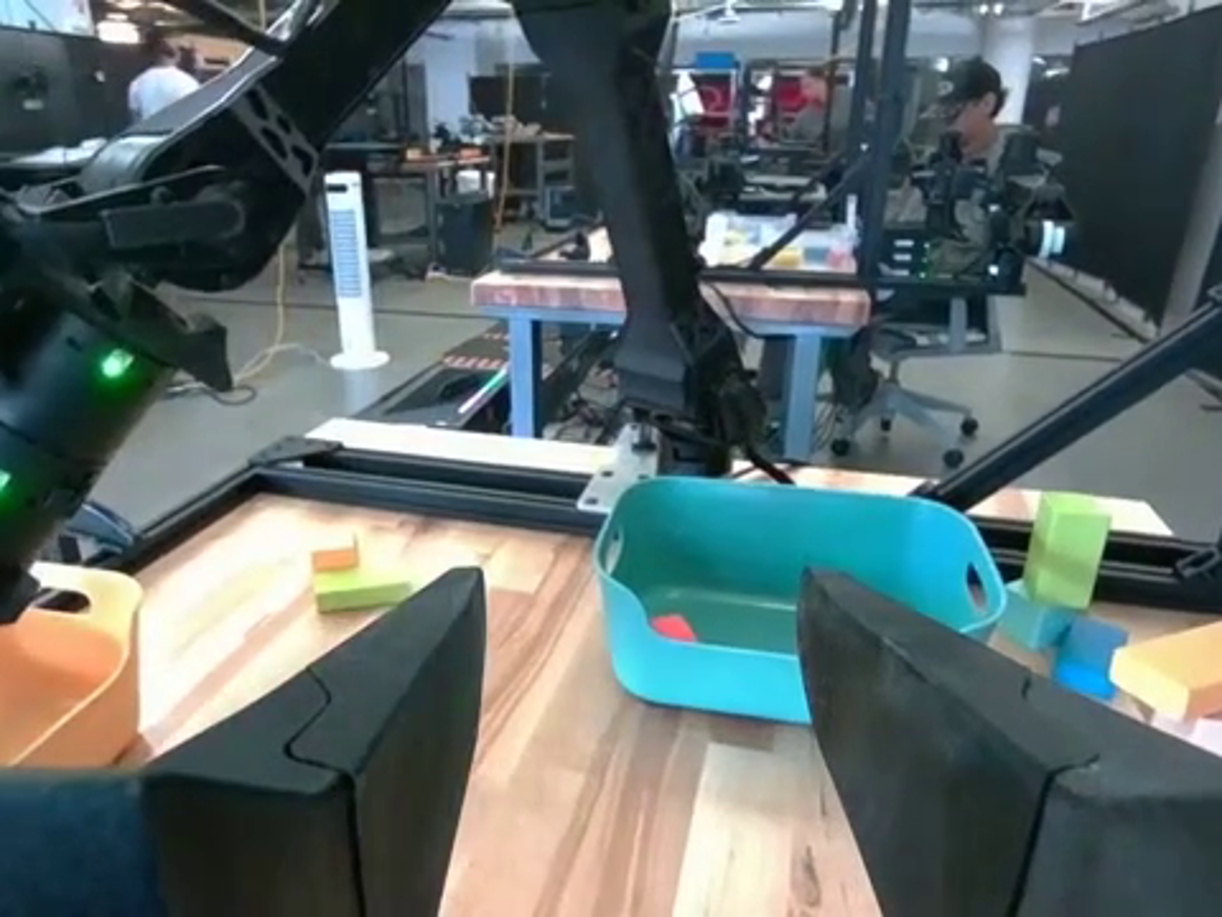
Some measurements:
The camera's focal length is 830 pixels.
How long would the green block at <1070, 520> be if I held it up to a ruler, in inches?
Answer:
2.5 inches
How far is the orange block at <1207, 671> from me, looking through this camera, in inches?
Answer:
11.8 inches
Tell me how far into the scene the orange tray sits, measured from the camera. [inches]
Answer:
17.2 inches
